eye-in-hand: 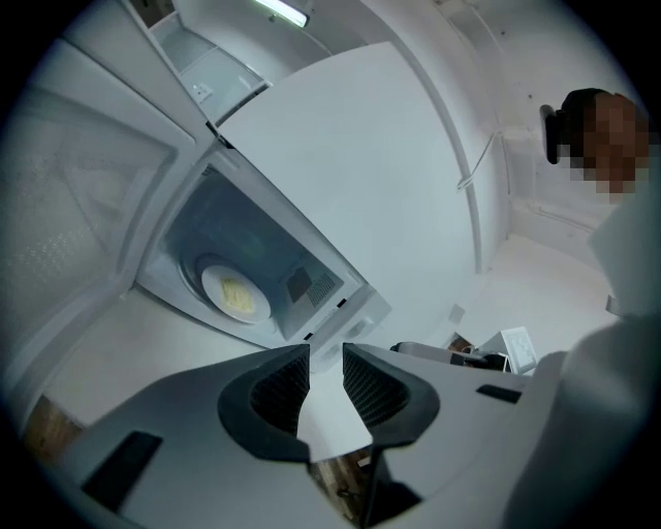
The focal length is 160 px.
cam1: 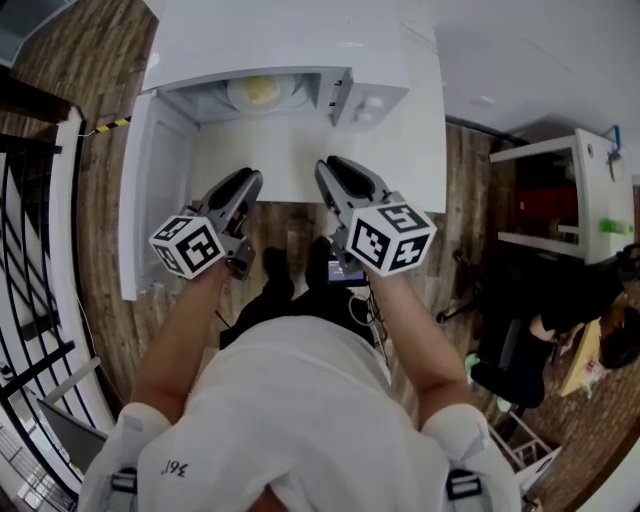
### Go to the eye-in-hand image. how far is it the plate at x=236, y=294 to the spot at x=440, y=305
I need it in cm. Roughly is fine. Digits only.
173

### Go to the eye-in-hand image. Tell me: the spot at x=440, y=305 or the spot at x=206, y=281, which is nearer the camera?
spot at x=206, y=281

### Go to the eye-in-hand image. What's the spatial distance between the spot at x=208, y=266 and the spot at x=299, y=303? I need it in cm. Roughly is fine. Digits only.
21

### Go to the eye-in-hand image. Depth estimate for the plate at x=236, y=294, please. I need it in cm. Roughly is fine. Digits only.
28

